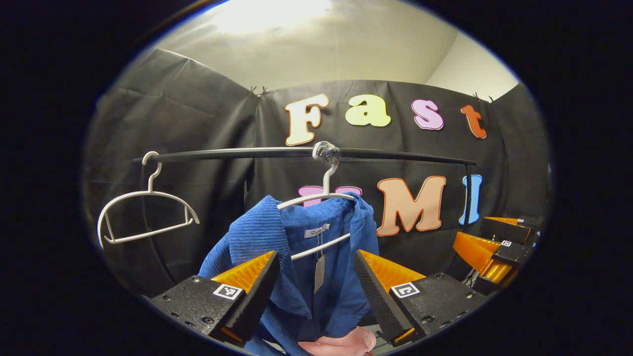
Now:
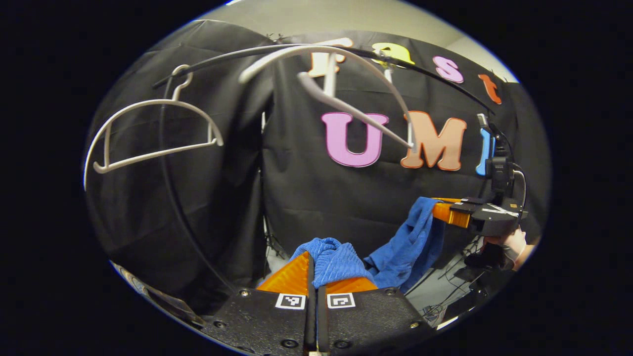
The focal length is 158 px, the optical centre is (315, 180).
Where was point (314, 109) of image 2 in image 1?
[291, 180]
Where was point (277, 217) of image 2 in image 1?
hidden
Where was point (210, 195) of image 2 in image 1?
[194, 257]
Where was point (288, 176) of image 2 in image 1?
hidden
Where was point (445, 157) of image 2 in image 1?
[424, 219]
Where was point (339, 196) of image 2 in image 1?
hidden
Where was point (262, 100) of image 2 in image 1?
[243, 169]
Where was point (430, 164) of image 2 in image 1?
[407, 229]
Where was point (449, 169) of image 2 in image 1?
[429, 229]
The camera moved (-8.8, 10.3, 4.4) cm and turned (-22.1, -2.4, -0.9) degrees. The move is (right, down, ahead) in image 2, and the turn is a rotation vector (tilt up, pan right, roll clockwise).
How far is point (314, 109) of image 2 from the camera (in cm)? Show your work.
Match in image 1: (291, 180)
Lens distortion: too large to triangulate
Depth: about 73.0 cm
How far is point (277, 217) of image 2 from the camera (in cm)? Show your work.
Match in image 1: hidden, so can't triangulate
Depth: about 99.0 cm
